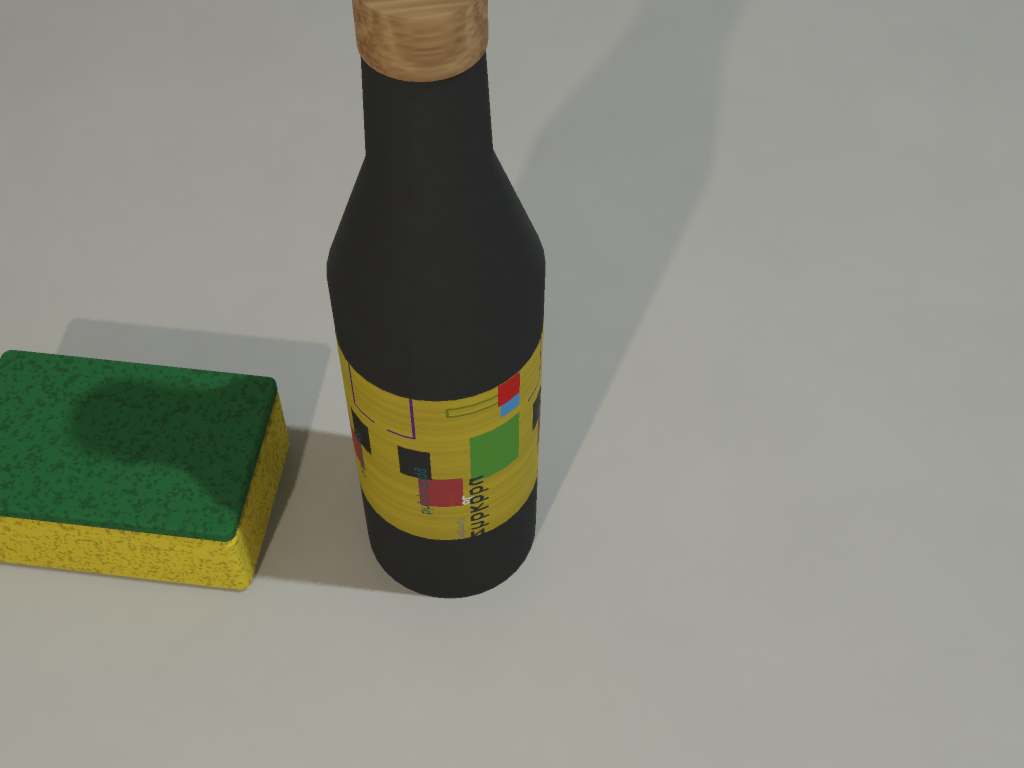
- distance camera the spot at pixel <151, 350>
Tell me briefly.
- 51.7 cm from the camera.
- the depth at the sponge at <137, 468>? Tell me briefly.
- Around 43.6 cm.
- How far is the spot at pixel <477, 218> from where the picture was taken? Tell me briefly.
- It's 32.6 cm away.
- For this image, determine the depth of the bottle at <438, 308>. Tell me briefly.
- 33.5 cm or so.
